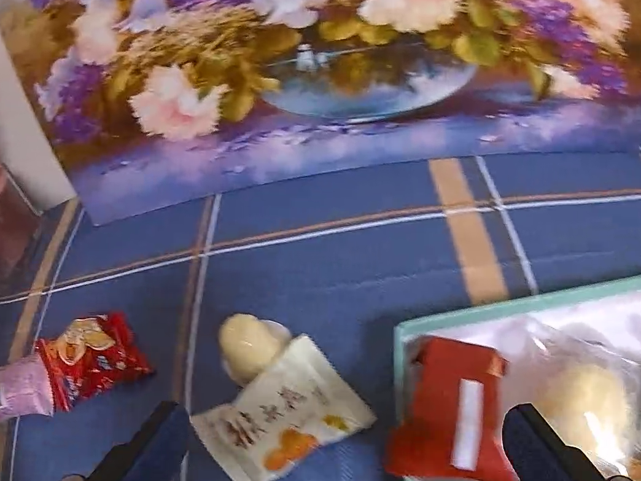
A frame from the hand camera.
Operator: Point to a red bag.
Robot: [94, 355]
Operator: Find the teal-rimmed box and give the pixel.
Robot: [570, 300]
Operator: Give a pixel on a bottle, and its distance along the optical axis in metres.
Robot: no bottle in this image
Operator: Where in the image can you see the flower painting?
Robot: [325, 15]
